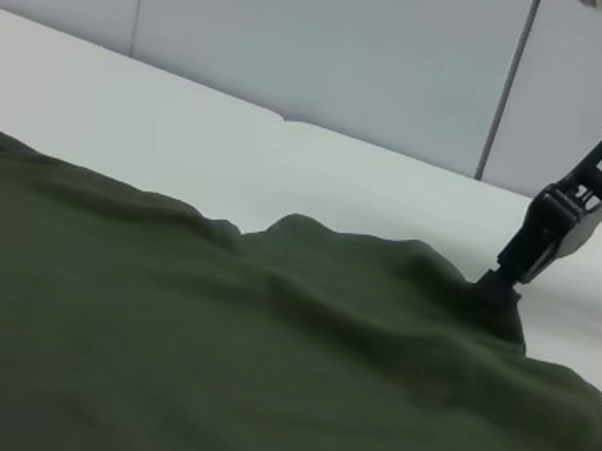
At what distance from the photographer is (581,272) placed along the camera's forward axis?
735mm

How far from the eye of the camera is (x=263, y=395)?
0.47 metres

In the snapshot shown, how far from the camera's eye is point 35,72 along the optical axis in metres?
0.90

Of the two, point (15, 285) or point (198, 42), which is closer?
point (15, 285)

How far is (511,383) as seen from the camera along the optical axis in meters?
0.49

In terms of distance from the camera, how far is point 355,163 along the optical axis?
860 millimetres

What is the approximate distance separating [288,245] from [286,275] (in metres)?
0.07

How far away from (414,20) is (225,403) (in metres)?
0.52

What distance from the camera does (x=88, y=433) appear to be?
0.41m

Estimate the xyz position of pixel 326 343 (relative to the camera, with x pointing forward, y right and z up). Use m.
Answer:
(0.525, 0.013, -0.061)

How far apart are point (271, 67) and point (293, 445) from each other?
58.1 centimetres

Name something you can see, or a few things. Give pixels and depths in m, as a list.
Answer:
- sleeve (393, 277): 0.632 m

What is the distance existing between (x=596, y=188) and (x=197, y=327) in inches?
8.94

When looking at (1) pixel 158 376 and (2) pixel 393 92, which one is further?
(2) pixel 393 92

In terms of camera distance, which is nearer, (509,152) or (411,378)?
(411,378)

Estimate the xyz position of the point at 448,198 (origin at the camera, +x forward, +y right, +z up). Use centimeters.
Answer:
(82.7, 11.7, 2.1)

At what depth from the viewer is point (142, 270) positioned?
1.843 ft

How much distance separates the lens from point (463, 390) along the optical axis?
0.50 meters
